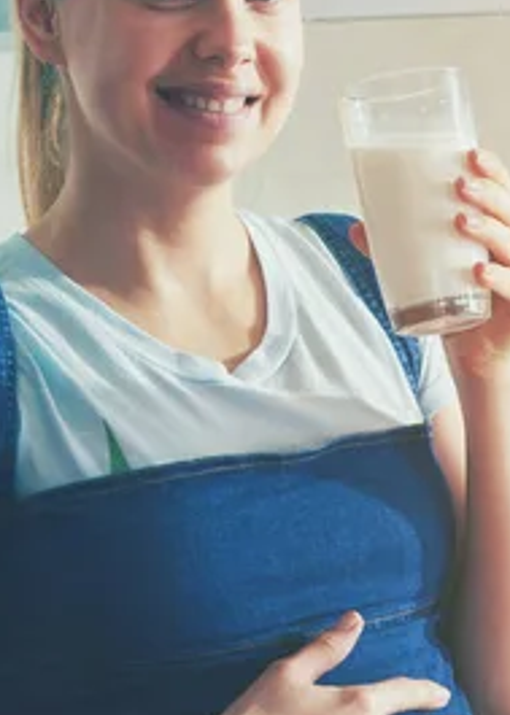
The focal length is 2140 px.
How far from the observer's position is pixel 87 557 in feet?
3.74

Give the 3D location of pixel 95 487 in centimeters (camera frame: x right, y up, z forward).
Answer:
(-9, -7, 115)

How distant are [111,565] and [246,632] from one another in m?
0.08

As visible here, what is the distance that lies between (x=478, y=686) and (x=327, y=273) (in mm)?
278

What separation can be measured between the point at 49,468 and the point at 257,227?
11.5 inches

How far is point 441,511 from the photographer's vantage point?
129cm

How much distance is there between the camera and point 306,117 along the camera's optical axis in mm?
2475

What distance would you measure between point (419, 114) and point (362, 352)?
0.16 m

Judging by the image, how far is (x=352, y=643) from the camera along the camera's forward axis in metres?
1.17

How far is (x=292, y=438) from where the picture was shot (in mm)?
1229

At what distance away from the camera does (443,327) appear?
1.24 m

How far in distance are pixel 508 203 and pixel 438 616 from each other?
0.83 feet

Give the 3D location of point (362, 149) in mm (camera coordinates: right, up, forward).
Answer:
(64, 122, 1261)

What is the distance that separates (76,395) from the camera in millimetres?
1179

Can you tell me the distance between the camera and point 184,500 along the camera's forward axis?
1.16 metres

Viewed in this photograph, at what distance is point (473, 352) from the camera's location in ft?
4.23

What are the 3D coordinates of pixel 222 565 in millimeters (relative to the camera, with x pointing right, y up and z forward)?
(-18, -112, 1159)

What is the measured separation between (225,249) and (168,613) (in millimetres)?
270
